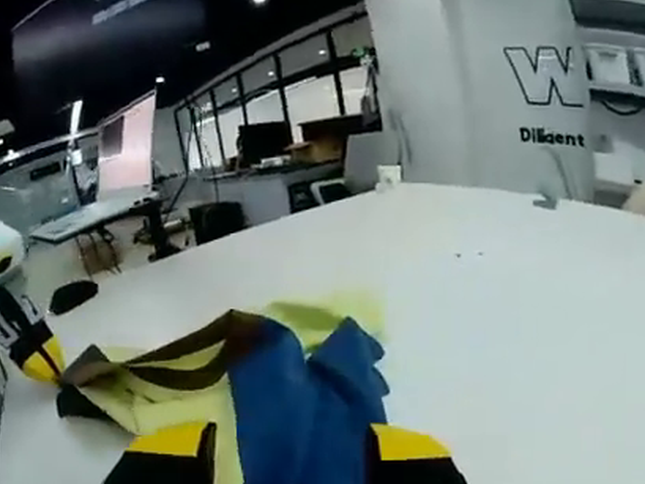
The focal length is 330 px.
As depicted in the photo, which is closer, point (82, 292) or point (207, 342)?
point (207, 342)

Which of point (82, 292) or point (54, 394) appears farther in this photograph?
point (82, 292)

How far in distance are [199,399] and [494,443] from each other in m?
0.213

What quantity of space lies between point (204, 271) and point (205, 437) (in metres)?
0.423

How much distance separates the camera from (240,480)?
151 mm

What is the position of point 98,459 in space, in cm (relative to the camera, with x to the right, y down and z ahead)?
(-14.9, 14.8, 15.3)

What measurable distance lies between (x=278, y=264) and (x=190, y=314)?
17.4 cm

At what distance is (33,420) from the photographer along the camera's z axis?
0.170 metres

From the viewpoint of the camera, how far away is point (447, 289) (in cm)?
39.5

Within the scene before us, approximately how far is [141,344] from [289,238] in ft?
1.212

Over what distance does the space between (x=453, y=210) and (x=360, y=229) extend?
31.2 cm

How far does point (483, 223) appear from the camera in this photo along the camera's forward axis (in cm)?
69.1

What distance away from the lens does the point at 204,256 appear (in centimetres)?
55.9

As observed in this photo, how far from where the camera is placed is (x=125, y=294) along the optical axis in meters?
0.419

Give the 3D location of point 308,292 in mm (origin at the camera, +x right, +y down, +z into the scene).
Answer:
(-17, 61, 403)

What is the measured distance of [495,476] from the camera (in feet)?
0.478

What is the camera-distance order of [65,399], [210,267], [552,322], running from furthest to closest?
[210,267] > [552,322] > [65,399]

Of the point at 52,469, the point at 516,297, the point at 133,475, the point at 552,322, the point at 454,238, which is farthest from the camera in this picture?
the point at 454,238

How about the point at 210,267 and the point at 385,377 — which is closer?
the point at 385,377

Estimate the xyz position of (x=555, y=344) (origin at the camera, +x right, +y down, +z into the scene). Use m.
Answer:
(0.239, 0.093, 0.265)

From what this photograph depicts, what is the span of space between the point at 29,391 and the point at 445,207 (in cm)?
92.2

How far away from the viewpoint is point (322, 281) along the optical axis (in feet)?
1.425

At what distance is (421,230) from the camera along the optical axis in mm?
643
